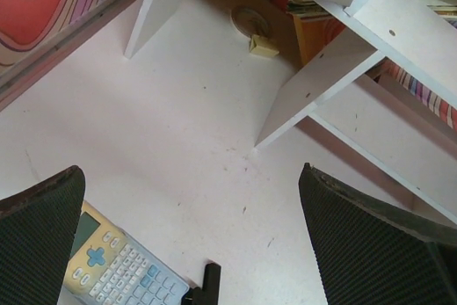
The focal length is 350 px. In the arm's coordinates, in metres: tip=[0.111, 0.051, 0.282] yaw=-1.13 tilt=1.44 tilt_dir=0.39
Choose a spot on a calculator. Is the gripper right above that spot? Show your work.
Calculator: pixel (113, 276)
Going straight down, the gripper lands at: (92, 270)
Error right in the image ≈ 0.023 m
Error up in the image ≈ -0.004 m
Image right, in the arm's axes = (cos(yaw), sin(yaw)) = (cos(-1.13), sin(-1.13)) = (0.427, -0.904)
Image up, in the arm's axes = (-sin(yaw), cos(yaw)) = (0.904, 0.427)
Move = error right × image right + error up × image up = 0.023 × (0.427, -0.904) + (-0.004) × (0.904, 0.427) = (0.006, -0.023) m
Goal = tip + move = (0.111, 0.051) + (0.006, -0.023) = (0.117, 0.028) m
Length of the move = √(0.006² + (-0.023)²) = 0.024 m
Lined up (within 0.02 m)? 0.024 ≥ 0.02, so no
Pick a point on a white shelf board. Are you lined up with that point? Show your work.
White shelf board: pixel (362, 114)
Going straight down, the gripper lands at: (92, 270)
Error right in the image ≈ 0.323 m
Error up in the image ≈ 0.210 m
Image right, in the arm's axes = (cos(yaw), sin(yaw)) = (cos(-1.13), sin(-1.13)) = (0.427, -0.904)
Image up, in the arm's axes = (-sin(yaw), cos(yaw)) = (0.904, 0.427)
Move = error right × image right + error up × image up = 0.323 × (0.427, -0.904) + 0.210 × (0.904, 0.427) = (0.328, -0.202) m
Goal = tip + move = (0.111, 0.051) + (0.328, -0.202) = (0.439, -0.151) m
Length of the move = √(0.328² + (-0.202)²) = 0.385 m
Lined up (within 0.02 m)? 0.385 ≥ 0.02, so no
